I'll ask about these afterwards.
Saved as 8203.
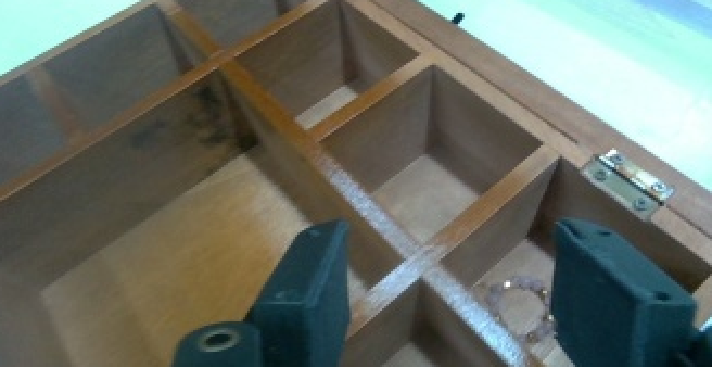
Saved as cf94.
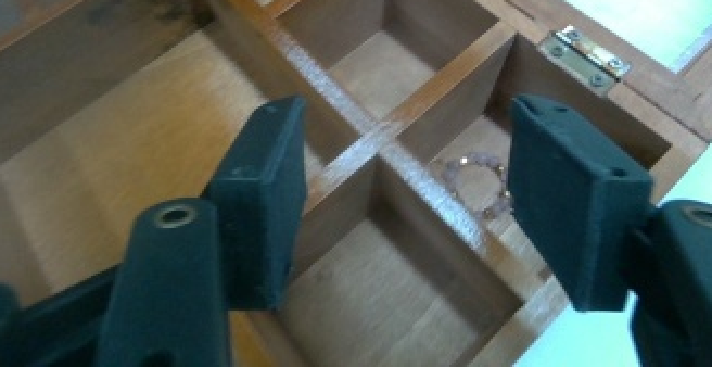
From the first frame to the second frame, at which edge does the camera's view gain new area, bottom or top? Bottom
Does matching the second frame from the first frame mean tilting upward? No
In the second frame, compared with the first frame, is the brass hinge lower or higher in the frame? Higher
